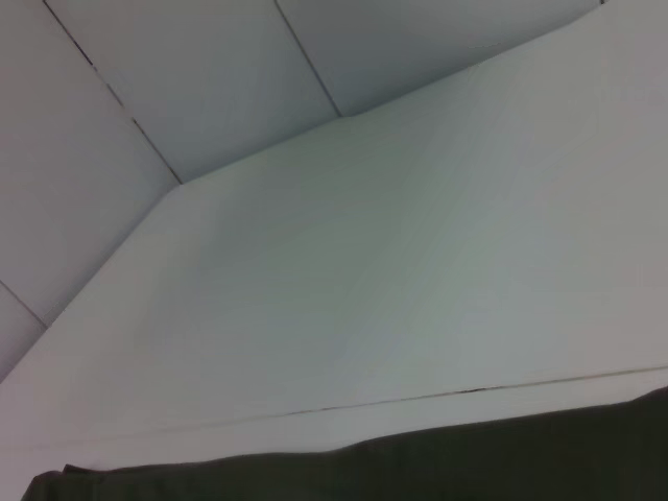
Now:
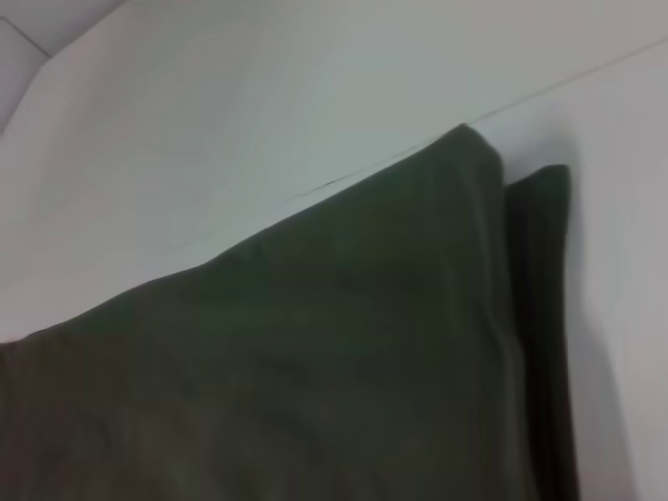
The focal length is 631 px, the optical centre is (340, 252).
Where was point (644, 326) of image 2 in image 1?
out of view
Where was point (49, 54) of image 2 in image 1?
[181, 181]
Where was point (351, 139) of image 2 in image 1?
[502, 346]
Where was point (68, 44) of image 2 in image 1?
[201, 174]
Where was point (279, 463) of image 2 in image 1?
out of view
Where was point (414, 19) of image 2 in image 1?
[578, 236]
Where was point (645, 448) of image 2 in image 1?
out of view
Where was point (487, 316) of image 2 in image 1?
out of view
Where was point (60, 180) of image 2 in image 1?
[174, 306]
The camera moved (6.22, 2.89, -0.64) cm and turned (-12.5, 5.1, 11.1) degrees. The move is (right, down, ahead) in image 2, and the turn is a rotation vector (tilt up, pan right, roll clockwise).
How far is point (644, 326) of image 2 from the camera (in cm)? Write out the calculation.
In image 1: out of view, so can't triangulate
Depth by eye ≈ 24.4 cm
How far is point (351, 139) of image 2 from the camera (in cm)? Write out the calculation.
In image 1: (502, 346)
Lens distortion: small
Corrected for the turn = (502, 346) rotated by (12.5, -5.1, -11.1) degrees = (444, 181)
Parallax in x = 444 - 351 = 93 px
Pixels from centre = 444 - 340 = 104 px
Depth = (focal length * move right - pixels from centre * move ahead) / parallax = (631 * 6.22 - 104 * (-0.64)) / 93 = (3924.82 - (-66.56)) / 93 = 3991.38 / 93 = 42.9 cm
